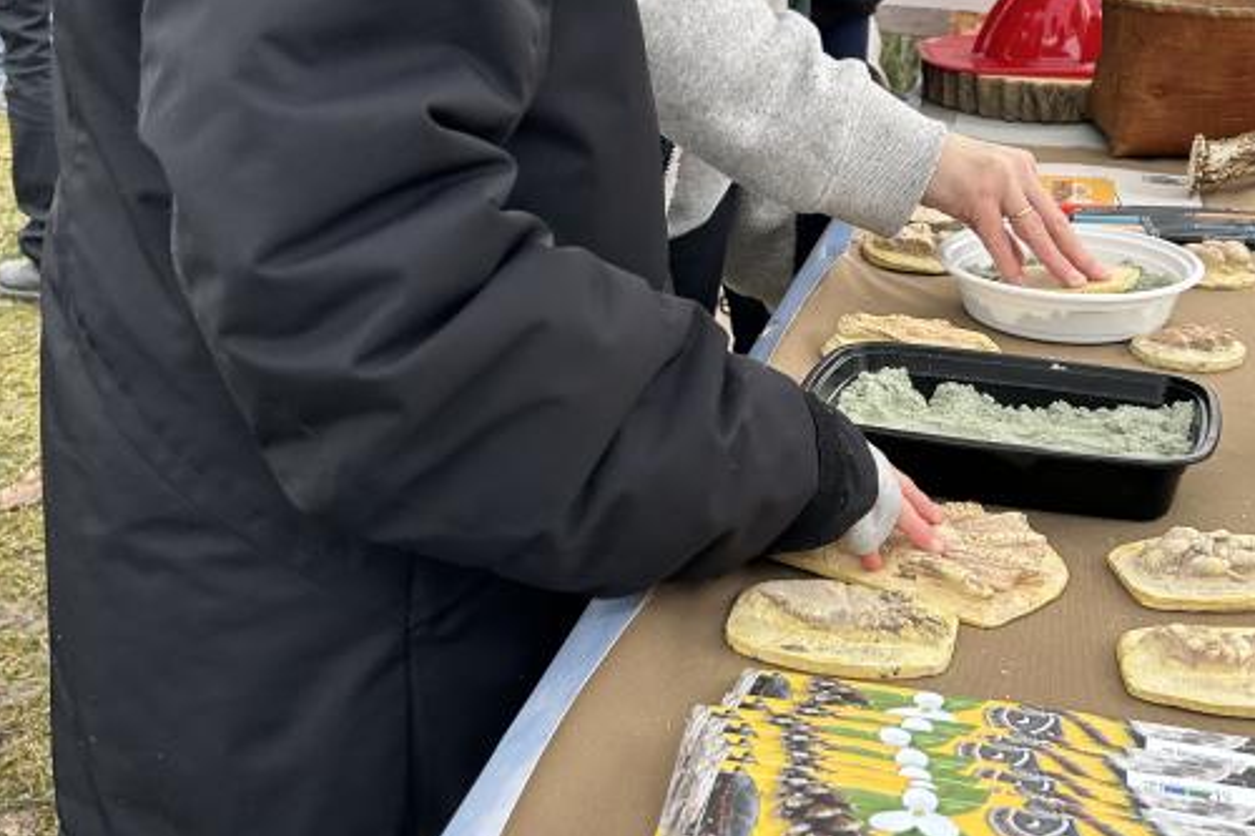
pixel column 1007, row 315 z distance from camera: 142.1 cm
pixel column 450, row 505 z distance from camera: 86.1 cm
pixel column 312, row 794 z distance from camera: 96.9 cm
